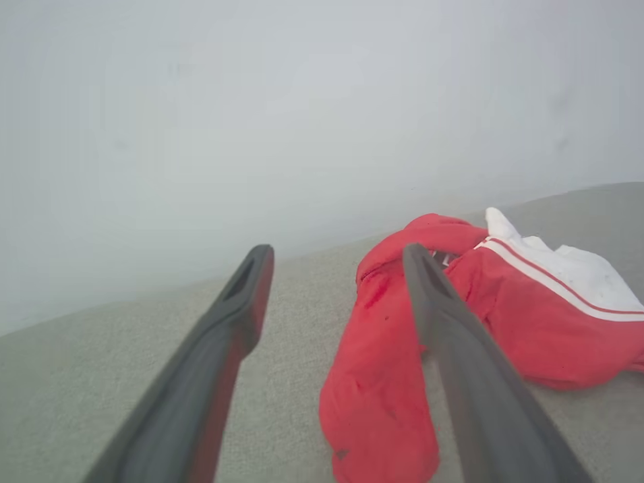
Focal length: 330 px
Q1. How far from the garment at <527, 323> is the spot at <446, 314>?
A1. approximately 20.2cm

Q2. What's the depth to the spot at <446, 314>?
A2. approximately 7.4cm

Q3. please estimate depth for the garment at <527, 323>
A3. approximately 22.9cm

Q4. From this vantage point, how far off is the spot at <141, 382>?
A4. approximately 29.3cm

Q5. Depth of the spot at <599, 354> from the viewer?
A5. approximately 20.3cm

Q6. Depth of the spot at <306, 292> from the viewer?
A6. approximately 36.7cm

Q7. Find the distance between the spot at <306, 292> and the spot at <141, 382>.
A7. approximately 16.7cm

